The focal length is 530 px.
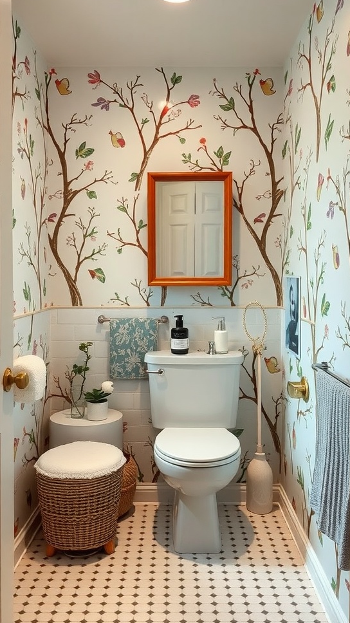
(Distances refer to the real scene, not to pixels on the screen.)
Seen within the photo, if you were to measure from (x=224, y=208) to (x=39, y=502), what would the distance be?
168cm

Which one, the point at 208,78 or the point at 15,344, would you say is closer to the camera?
the point at 15,344

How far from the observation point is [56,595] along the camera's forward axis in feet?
6.79

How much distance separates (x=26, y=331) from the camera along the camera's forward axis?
245cm

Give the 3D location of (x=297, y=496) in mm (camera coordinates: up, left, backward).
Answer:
(-867, -574, -2498)

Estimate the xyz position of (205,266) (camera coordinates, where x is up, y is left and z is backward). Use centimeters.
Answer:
(24, -16, -282)

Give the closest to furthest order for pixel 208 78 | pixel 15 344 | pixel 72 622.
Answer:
pixel 72 622 < pixel 15 344 < pixel 208 78

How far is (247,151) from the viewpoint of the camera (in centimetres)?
283

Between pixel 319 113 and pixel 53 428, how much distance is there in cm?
188

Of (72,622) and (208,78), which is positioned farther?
(208,78)

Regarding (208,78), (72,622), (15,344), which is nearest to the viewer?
(72,622)

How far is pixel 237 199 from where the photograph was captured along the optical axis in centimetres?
284

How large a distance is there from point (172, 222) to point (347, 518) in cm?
172

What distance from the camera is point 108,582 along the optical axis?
2.15m

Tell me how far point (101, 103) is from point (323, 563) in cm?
240

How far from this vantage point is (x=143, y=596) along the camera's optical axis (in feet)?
6.74

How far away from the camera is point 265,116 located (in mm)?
2811

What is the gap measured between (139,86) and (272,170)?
2.73ft

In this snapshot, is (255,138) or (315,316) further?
(255,138)

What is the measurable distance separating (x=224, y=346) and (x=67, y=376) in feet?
2.86

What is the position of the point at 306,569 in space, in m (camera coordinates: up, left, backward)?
(-1.09, -0.55, -2.25)

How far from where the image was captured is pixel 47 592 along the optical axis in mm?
2089

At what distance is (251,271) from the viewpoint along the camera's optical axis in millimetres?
2871
